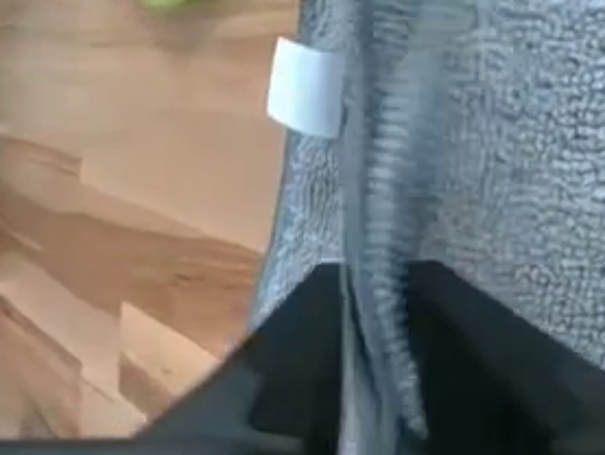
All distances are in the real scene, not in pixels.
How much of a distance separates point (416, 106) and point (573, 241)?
4.1 cm

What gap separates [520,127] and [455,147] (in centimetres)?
1.4

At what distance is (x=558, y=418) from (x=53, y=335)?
35.8 centimetres

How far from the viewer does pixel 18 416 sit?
435 mm

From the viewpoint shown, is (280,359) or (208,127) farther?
(208,127)

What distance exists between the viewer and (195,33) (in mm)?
260

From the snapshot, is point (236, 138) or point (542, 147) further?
point (236, 138)

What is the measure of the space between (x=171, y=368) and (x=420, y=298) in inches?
8.36

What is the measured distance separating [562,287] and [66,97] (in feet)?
0.927

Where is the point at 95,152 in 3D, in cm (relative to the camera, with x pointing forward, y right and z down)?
(33.2, -9.8, -3.6)

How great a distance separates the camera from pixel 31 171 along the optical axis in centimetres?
39.4

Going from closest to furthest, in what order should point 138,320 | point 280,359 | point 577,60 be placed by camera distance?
1. point 280,359
2. point 577,60
3. point 138,320

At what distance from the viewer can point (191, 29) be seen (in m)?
0.261

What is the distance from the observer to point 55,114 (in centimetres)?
36.3

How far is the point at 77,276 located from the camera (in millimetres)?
355

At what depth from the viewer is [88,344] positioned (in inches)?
13.73

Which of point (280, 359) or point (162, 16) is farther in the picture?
point (162, 16)

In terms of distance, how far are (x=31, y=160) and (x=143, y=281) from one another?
137 mm

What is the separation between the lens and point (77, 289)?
0.356 meters

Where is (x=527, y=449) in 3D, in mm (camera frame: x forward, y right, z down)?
(62, 19, 19)

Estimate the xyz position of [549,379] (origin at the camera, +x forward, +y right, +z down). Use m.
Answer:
(0.068, 0.023, 0.014)

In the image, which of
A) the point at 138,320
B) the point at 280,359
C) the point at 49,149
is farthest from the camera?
the point at 49,149

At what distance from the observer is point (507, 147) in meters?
0.143
